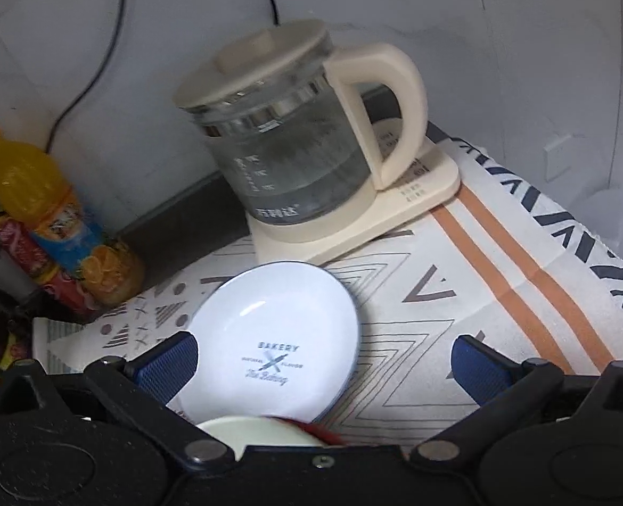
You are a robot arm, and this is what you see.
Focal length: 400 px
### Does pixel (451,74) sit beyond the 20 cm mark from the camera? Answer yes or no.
yes

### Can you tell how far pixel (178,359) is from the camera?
roughly 11.8 cm

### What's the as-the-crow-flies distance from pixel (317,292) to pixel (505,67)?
roughly 47.0 cm

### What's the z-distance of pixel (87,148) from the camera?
roughly 41.6 cm

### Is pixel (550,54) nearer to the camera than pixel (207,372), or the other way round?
pixel (207,372)

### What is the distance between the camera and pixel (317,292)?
roughly 34.2 cm

